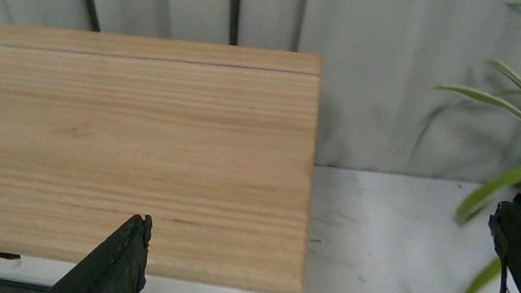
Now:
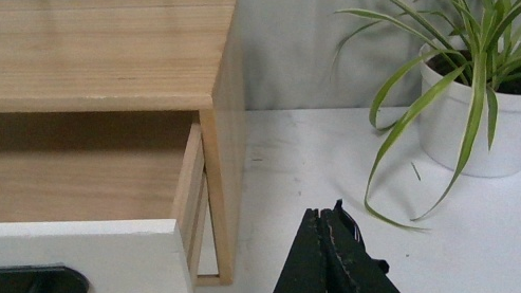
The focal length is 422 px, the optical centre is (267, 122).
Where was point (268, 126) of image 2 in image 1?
[330, 192]
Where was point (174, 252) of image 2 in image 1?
out of view
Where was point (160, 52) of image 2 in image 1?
[229, 165]
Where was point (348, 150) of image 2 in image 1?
[424, 243]
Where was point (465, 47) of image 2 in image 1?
out of view
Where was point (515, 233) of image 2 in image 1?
out of view
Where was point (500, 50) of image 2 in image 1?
out of view
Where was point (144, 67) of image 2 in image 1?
[208, 198]
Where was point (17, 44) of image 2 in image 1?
[52, 120]
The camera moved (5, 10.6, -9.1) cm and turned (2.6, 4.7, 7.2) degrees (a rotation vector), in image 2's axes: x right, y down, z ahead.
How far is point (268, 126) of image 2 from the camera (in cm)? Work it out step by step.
Match in image 1: (330, 192)
Lens distortion: small
Corrected for the turn = (330, 192) rotated by (-2.6, -4.7, -7.2) degrees = (305, 205)
Disparity in y = 205 - 126 = 79 px
Pixels from centre = 205 - 122 = 83 px
Depth = (focal length · move down - pixels from centre · move ahead) / disparity = (422 · 10.6 - 83 · (-9.1)) / 79 = (4473.2 - (-755.3)) / 79 = 5228.5 / 79 = 66.2 cm
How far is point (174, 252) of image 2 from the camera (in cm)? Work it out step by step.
Match in image 1: out of view, so can't triangulate
Depth ≈ 21.5 cm
